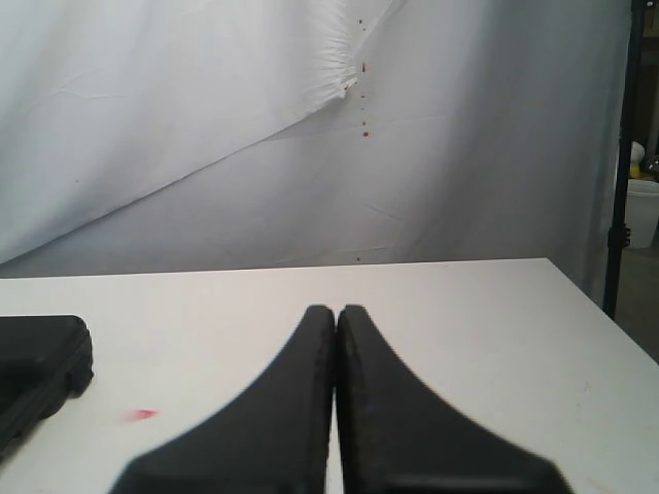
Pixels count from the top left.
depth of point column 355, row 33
0.866 m
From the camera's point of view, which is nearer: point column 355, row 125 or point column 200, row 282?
point column 200, row 282
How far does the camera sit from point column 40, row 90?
0.858 m
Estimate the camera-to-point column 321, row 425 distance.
0.068 m
